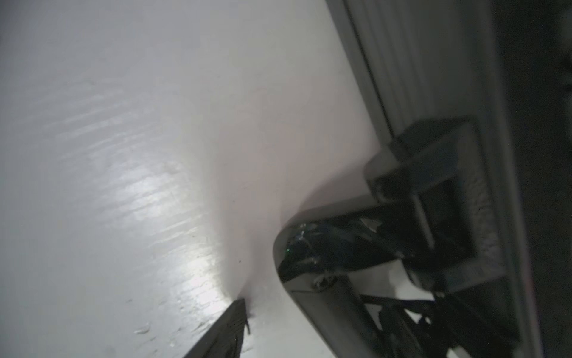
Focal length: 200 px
The surface at <260, 185> is at a depth of 84 mm.
The distance between the camera and the surface at <110, 337> comes out to 91 mm.
The surface at <215, 269> sits 93 mm from the camera.
